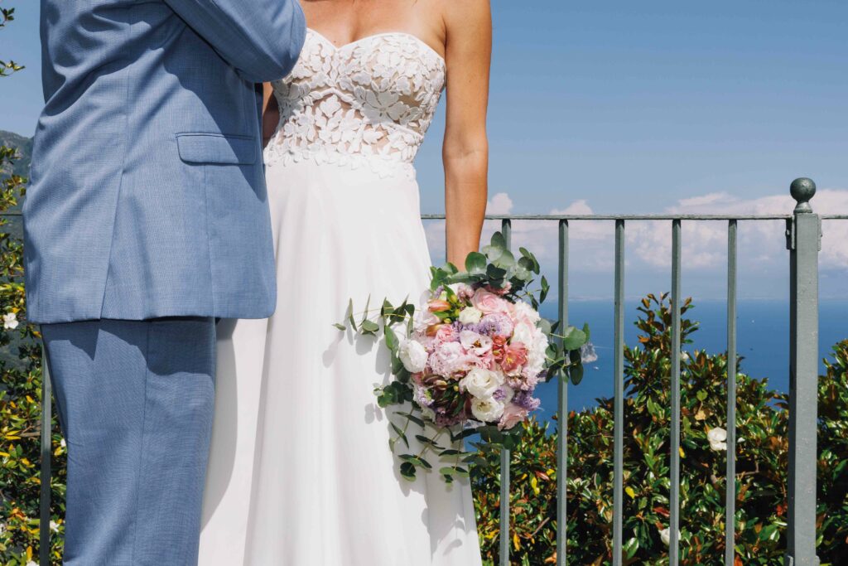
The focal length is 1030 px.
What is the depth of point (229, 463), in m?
2.060
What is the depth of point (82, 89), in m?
1.833
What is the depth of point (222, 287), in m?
1.840
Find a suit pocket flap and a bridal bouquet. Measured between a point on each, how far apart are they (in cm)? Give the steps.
Suit pocket flap: at (216, 148), depth ≈ 184.8 cm
Bridal bouquet: at (469, 355), depth ≈ 190.2 cm
Gap in the image plane ≈ 59.3 cm
Depth gap = 190.2 − 184.8 = 5.4 cm
Straight-line distance = √(gap in the image plane² + depth gap²) = √(59.3² + 5.4²) = 59.5 cm
